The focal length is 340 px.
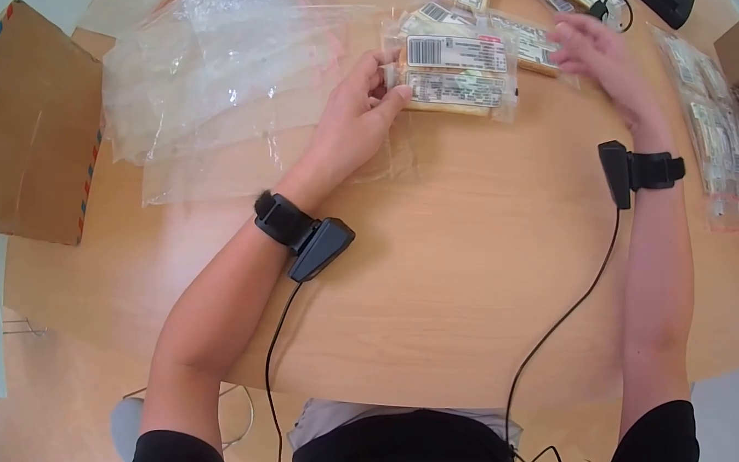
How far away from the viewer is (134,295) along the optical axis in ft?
1.270

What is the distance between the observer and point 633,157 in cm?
26.4

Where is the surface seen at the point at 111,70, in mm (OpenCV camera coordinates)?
(-382, -252, 358)

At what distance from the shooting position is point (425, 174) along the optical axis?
14.26 inches

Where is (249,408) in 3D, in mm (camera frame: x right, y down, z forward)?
(-434, 638, 1048)

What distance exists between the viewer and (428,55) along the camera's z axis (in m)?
0.303

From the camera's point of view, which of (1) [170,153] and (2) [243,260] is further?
(1) [170,153]

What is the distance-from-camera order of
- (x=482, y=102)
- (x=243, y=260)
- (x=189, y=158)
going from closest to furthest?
(x=243, y=260)
(x=482, y=102)
(x=189, y=158)

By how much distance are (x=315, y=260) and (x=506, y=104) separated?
266 millimetres

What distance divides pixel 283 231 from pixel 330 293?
92 millimetres

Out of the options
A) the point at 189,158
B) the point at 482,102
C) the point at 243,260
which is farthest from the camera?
the point at 189,158

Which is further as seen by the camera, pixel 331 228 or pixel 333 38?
pixel 333 38

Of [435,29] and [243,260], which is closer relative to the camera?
[243,260]

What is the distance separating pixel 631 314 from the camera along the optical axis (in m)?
0.291

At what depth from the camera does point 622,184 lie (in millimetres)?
284

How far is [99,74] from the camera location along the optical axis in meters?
0.344

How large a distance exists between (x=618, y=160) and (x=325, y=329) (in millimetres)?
363

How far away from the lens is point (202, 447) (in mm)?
217

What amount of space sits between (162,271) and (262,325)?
0.172m

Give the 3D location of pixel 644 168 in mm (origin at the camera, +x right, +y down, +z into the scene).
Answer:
(277, -69, 253)

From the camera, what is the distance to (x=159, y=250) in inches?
14.97

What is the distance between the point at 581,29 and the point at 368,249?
0.363 meters

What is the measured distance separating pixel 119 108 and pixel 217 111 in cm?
14.8
